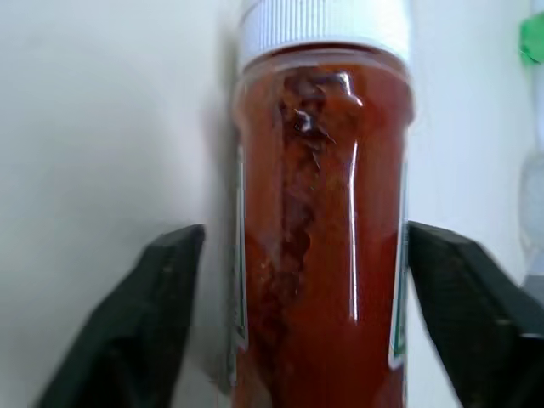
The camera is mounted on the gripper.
What's the camera depth reading for the spot at pixel x=235, y=365?
8.4 cm.

Under 20 cm from the camera, the spot at pixel x=246, y=156? Reply YES or NO.
YES.

Next: depth of the spot at pixel x=138, y=104 minus depth of the spot at pixel x=319, y=248.
2.1 cm.

what depth is the spot at pixel x=189, y=293 at
8.4 cm.

From where this photo was taken, how far away is the spot at pixel x=350, y=102?
7.4 cm.

Tell me the distance from the viewpoint to the spot at pixel x=327, y=185.
7.3 cm.

